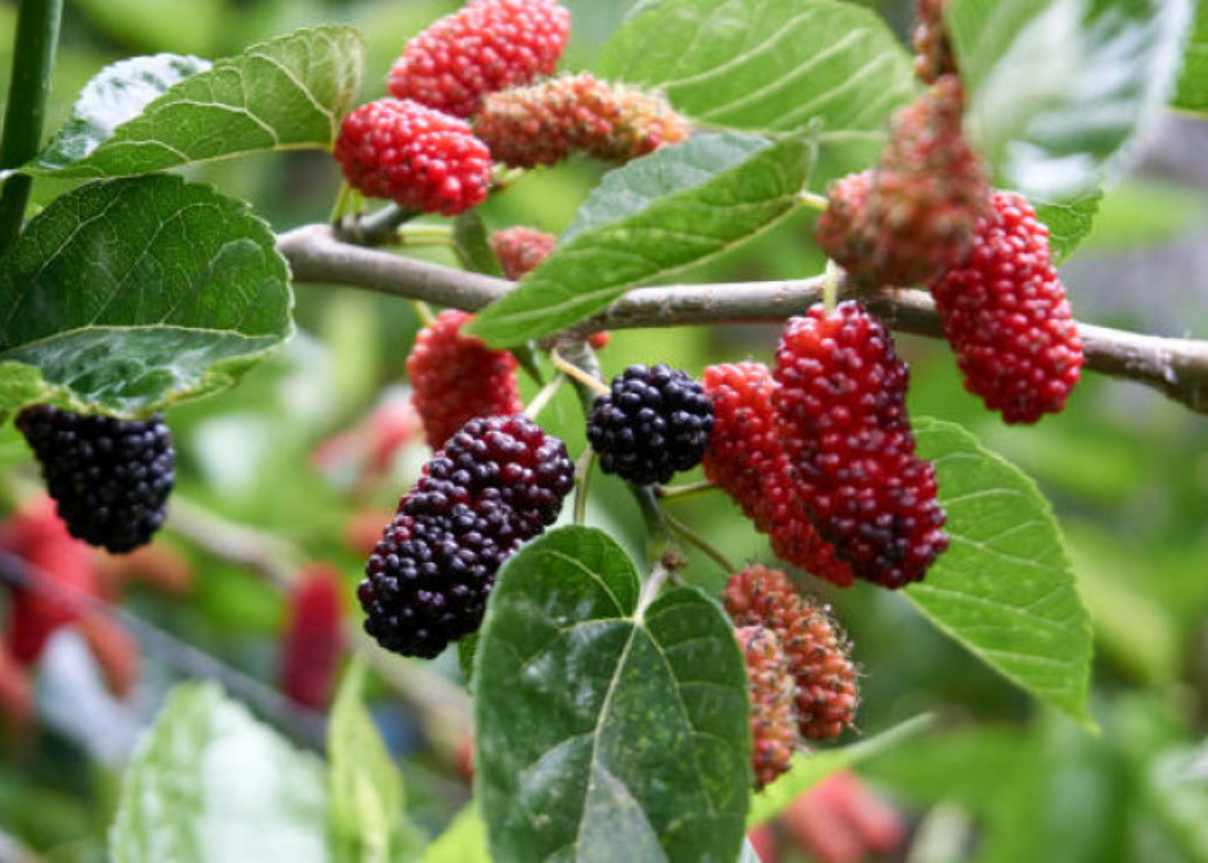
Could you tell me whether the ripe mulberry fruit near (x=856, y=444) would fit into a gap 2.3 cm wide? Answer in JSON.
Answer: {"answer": true}
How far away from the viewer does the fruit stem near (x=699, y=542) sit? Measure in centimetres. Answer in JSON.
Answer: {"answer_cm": 24.3}
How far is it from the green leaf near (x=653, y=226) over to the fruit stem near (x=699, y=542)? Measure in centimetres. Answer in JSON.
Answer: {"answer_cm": 4.9}
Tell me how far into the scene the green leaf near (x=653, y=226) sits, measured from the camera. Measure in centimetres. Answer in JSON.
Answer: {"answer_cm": 20.4}
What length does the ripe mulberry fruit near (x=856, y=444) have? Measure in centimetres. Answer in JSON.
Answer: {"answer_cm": 2.6}
